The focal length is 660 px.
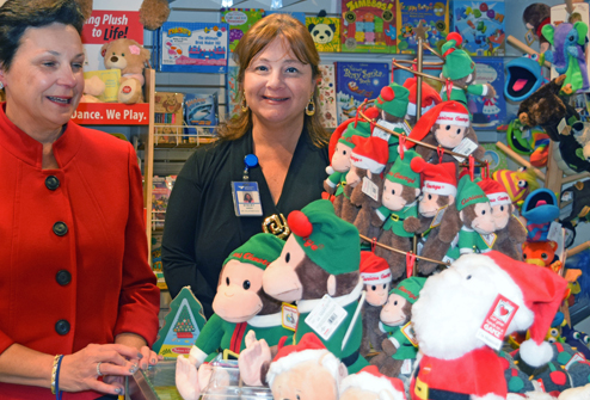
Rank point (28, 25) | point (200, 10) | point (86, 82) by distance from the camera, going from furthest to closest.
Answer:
point (200, 10) > point (86, 82) > point (28, 25)

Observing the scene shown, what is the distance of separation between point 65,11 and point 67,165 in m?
0.35

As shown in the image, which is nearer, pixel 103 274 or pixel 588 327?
pixel 103 274

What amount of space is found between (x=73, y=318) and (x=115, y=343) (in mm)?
124

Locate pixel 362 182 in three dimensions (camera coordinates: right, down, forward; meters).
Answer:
(0.15, -0.04, 1.52)

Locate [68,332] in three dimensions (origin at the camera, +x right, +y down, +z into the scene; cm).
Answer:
(-50, 30, 146)

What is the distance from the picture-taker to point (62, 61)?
141 cm

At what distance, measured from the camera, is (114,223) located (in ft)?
5.09

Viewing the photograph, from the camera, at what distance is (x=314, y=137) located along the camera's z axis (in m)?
2.07

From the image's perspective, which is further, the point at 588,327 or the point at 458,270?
the point at 588,327

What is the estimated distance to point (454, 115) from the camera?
1452 mm

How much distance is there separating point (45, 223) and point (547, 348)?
1.04 m

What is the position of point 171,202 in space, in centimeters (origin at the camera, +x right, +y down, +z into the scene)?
(-39, 1, 205)

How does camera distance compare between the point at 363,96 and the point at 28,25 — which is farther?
the point at 363,96

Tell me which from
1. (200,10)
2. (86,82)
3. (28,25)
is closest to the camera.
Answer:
(28,25)

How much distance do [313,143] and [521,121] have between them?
1.46 m

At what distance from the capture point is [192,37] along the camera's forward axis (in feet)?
11.3

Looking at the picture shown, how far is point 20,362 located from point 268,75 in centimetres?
100

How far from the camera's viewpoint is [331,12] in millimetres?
3922

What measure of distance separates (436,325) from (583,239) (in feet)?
9.78

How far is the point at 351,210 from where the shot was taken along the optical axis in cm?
158

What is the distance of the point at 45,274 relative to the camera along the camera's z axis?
1423mm

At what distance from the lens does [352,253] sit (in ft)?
4.07
